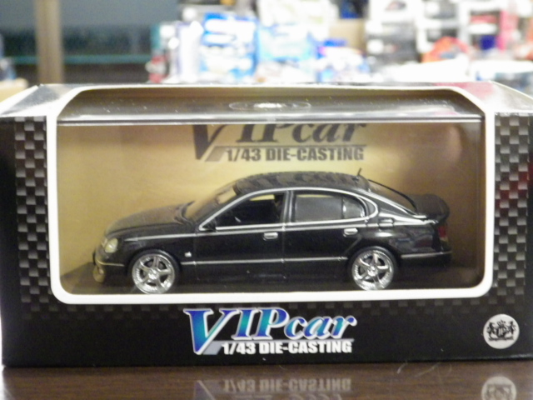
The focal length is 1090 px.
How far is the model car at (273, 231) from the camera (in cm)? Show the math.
Endpoints: (93, 251), (448, 244)
Real span ≈ 11.1 cm
Apparent span = √((448 - 93)² + (251 - 244)²) = 355 px
Distance from the camera = focal length × real span / apparent span = 1090 × 11.1 / 355 = 34.1 cm
